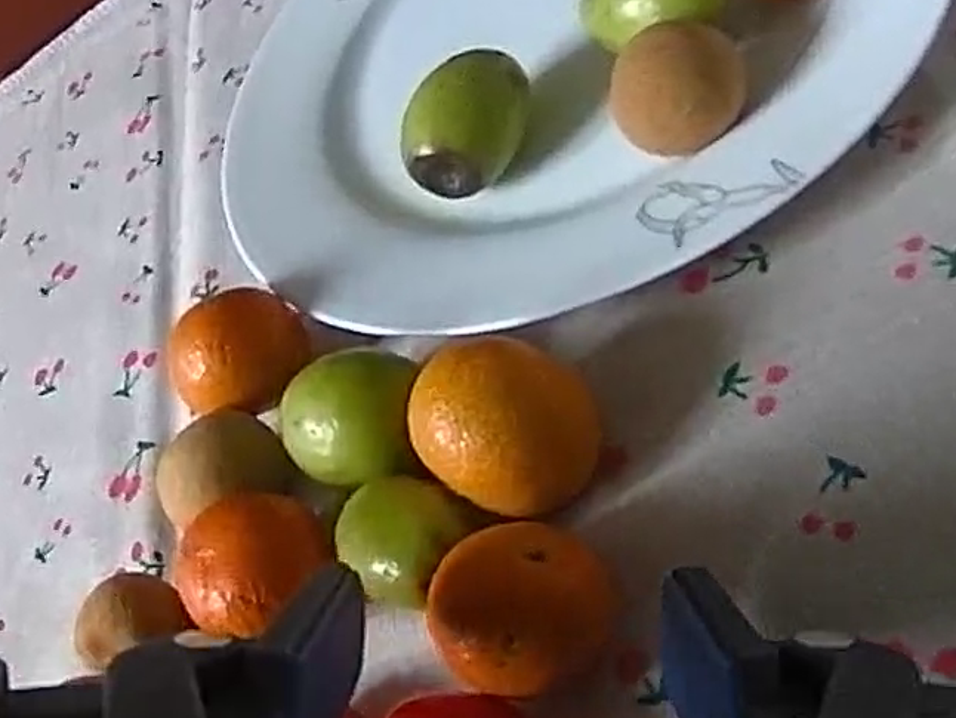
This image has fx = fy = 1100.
Would you need to subtract from the brown fruit at column 678, row 82's x-coordinate to reach the centre's x?
yes
The brown fruit at column 678, row 82 would vanish from the frame earliest under a pan in which direction, right or left?
left
If a robot misplaced the orange at column 505, row 422 onto the green fruit at column 341, row 409's location, which direction in the image fixes it, right or left?
right
In a swap of the green fruit at column 341, row 409 and the orange at column 505, row 422, is the orange at column 505, row 422's trip across the image toward the right or left?
left
When handing tools across in bottom-to-top image order, which of the orange at column 505, row 422 or the brown fruit at column 678, row 82 passes over first?
the orange
